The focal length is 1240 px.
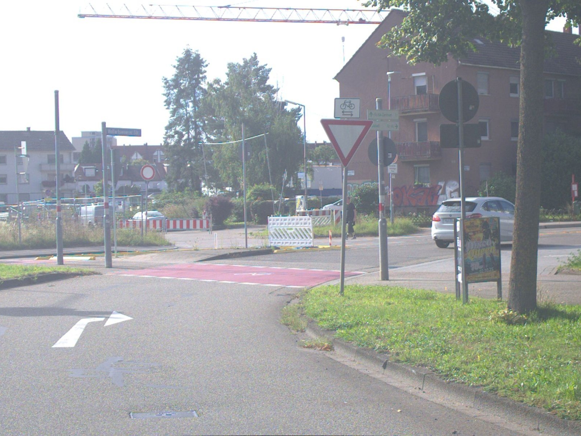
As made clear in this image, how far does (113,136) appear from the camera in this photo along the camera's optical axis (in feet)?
102

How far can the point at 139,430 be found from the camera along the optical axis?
8.51 m

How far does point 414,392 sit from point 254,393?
134 centimetres

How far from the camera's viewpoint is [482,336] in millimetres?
13121

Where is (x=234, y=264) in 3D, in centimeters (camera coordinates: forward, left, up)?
(3107, 140, -116)

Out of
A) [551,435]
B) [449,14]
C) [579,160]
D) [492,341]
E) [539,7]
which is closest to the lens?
[551,435]

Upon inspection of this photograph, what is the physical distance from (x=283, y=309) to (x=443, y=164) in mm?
58023

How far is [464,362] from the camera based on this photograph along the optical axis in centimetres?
1096

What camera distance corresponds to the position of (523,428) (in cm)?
840

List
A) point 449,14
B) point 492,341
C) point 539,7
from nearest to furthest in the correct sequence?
1. point 492,341
2. point 539,7
3. point 449,14

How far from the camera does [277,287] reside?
2306cm

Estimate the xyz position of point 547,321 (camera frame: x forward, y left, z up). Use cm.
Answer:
(1398, -287, -115)

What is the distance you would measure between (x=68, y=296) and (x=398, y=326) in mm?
8812

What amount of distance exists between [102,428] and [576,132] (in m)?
69.9

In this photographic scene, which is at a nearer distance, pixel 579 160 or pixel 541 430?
pixel 541 430

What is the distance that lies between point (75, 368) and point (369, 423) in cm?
404

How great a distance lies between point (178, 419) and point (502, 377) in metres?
2.64

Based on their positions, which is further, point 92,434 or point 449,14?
point 449,14

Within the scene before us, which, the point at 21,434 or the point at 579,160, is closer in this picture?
the point at 21,434

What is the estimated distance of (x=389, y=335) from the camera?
13256 millimetres

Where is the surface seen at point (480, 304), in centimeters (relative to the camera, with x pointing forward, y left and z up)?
(1717, -261, -118)

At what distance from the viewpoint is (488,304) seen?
17.3 meters

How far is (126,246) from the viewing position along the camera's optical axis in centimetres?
3719
